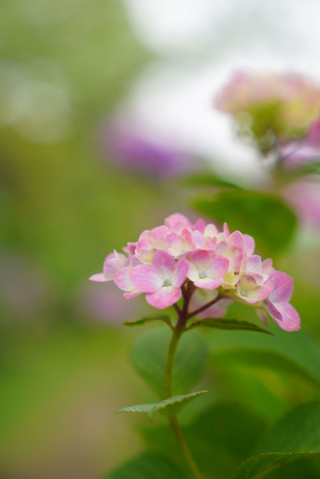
- Jaw opening for the green stem at (x=171, y=362)?
- 4 mm
- how long the pink petal at (x=163, y=297) in real life
- 18 mm
- what is distance between the green blurred leaf at (x=214, y=438) and the green leaf at (x=253, y=217)
- 206 mm
- How far off is the pink petal at (x=163, y=297) from the green stem at (x=171, y=362)?
- 49 mm
